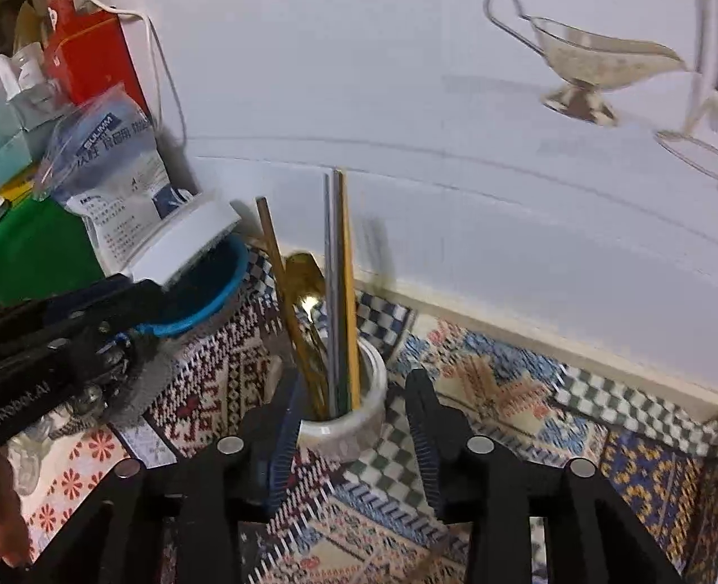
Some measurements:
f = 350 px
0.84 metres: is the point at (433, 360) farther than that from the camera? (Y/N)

N.

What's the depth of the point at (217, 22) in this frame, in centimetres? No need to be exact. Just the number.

24

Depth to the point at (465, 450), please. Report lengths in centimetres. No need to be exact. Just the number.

8

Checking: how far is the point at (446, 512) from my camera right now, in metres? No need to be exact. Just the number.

0.07

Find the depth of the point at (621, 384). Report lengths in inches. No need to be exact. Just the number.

11

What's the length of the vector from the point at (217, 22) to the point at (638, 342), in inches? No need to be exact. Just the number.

20

